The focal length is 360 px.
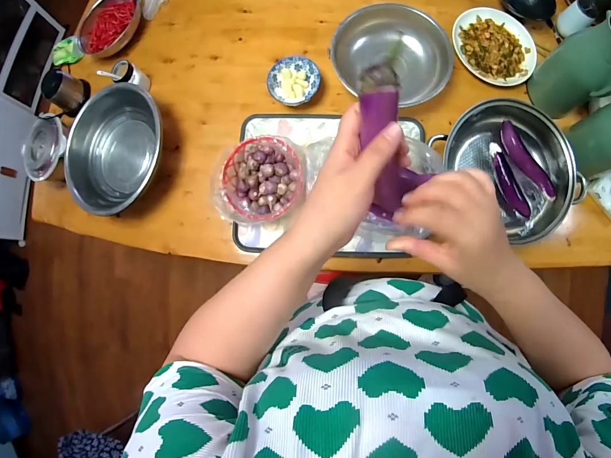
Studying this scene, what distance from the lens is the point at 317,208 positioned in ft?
1.011

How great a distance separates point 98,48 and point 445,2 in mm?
972

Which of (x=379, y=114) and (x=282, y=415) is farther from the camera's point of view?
(x=379, y=114)

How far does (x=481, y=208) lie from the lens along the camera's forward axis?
0.292m

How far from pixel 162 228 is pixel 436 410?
70.4 centimetres

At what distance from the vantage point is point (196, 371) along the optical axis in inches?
12.89

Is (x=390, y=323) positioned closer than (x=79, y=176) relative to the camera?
Yes

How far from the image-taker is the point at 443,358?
282 mm

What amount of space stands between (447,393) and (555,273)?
1493mm

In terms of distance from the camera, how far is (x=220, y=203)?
658mm

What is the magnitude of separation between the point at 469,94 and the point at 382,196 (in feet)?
1.683

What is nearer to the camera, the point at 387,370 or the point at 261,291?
the point at 387,370

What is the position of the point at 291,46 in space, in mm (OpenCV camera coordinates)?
(-47, -424, 759)

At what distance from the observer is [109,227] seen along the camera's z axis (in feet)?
2.550

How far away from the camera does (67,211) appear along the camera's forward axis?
0.743 meters

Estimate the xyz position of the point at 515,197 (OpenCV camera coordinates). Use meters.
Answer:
(0.431, -0.055, 0.638)

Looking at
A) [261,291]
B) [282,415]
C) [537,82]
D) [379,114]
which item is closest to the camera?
[282,415]

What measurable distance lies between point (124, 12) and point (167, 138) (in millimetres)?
426

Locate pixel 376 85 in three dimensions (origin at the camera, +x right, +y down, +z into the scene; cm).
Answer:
(5.3, -11.0, 25.2)

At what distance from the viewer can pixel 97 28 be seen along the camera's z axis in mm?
807

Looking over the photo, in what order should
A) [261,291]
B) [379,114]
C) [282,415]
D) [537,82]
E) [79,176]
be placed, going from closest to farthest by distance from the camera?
[282,415] → [379,114] → [261,291] → [537,82] → [79,176]

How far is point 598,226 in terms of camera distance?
64.4 cm

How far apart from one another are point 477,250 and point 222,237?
57.4 centimetres
